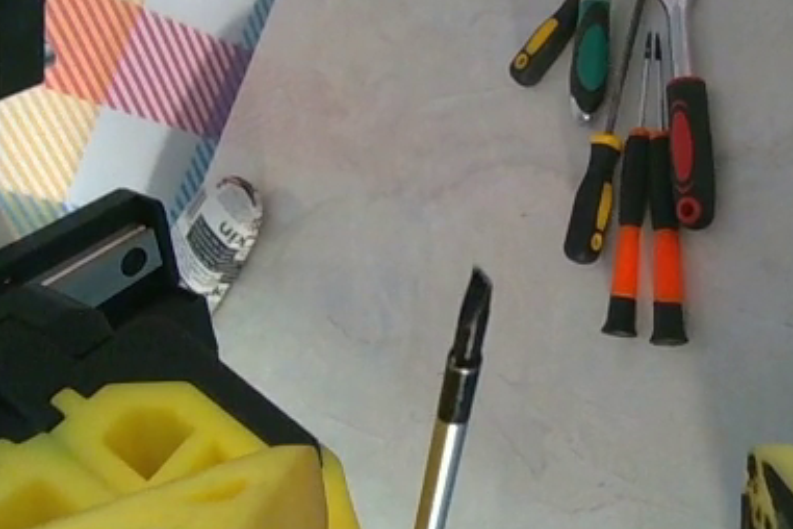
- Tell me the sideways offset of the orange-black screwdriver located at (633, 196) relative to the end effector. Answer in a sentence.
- The left/right displacement of the orange-black screwdriver located at (633, 196) relative to the tool tip is 5 centimetres to the right.
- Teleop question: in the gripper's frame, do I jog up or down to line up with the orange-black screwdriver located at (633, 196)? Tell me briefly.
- It's down.
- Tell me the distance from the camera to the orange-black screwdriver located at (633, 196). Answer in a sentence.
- The orange-black screwdriver located at (633, 196) lies at roughly 36 centimetres from the camera.
